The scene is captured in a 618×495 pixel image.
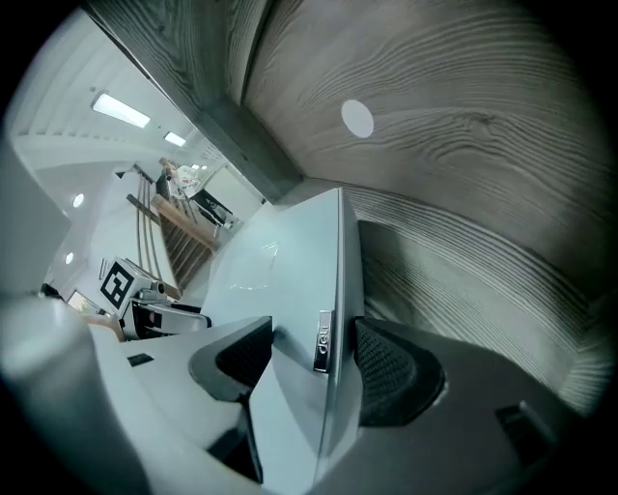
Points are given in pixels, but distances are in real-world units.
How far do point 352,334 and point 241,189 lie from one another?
1598 mm

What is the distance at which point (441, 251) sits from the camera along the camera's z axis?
0.118 metres

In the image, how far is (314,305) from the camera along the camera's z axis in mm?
98

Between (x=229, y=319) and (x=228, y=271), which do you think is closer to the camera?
(x=229, y=319)

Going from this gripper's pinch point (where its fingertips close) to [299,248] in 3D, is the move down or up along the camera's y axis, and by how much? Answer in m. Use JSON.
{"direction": "up", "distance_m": 0.051}

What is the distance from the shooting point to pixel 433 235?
131 millimetres

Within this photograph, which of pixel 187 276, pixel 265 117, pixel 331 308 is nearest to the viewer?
pixel 331 308

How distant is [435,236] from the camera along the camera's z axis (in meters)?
0.129

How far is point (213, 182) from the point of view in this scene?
116.0cm

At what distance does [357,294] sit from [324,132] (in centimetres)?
23.8

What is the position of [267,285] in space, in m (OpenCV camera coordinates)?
(-0.038, 0.035, 0.124)

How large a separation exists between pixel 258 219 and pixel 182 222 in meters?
2.370

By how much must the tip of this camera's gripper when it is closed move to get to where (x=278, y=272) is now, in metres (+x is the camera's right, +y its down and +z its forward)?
(-0.021, -0.031, 0.019)

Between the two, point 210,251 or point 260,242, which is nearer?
point 260,242

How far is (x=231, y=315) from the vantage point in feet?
0.420

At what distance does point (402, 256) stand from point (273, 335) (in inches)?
5.69

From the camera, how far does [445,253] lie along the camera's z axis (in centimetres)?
11.4

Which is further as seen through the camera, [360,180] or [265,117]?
[265,117]

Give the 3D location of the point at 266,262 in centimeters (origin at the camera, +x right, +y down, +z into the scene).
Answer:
(-4.4, 1.6, 13.9)

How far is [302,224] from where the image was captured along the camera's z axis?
0.139m

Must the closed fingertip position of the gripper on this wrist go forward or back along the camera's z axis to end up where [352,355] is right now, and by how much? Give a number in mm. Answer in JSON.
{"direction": "back", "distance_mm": 23}

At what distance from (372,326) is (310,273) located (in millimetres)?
57

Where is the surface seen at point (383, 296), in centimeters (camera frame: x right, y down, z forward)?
(7.3, 4.9, 13.2)

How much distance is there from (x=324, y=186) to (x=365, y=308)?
0.278 metres

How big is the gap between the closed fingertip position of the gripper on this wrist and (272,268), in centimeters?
5.0

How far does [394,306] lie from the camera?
121 mm

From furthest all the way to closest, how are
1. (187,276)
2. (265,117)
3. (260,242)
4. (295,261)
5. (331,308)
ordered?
(187,276) → (265,117) → (260,242) → (295,261) → (331,308)
